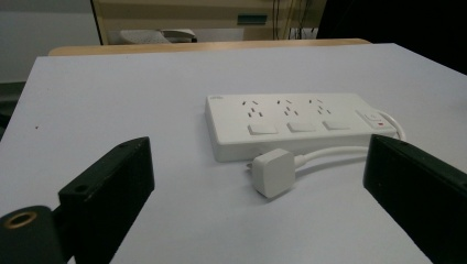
[INFO] larger camera distance the plug or the power strip: The power strip.
[INFO] breadth of the plug: 1.5 inches.
